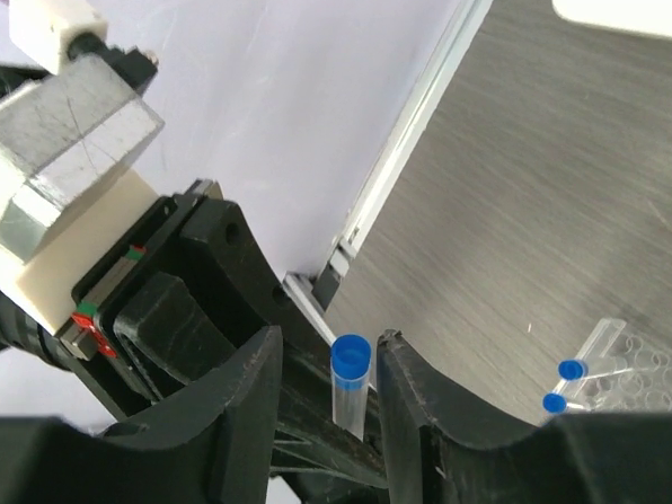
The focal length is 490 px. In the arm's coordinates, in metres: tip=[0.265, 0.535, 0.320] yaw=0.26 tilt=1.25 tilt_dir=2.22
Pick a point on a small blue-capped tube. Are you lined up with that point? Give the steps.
Small blue-capped tube: at (350, 347)
Where the gripper would land if lowered straight down: (643, 356)
Error right in the picture ≈ -0.002 m
Error up in the picture ≈ -0.004 m
Picture right, in the arm's axes = (cos(yaw), sin(yaw)) = (cos(0.26), sin(0.26)) = (0.966, 0.257)
Picture up, in the arm's axes = (-sin(yaw), cos(yaw)) = (-0.257, 0.966)
Move = error right × picture right + error up × picture up = -0.002 × (0.966, 0.257) + (-0.004) × (-0.257, 0.966) = (-0.001, -0.004) m
New position = tip + move = (0.265, 0.535) + (-0.001, -0.004) = (0.264, 0.531) m
Distance to move = √((-0.001)² + (-0.004)²) = 0.004 m
Lined up (within 0.02 m)? 0.004 < 0.02, so yes
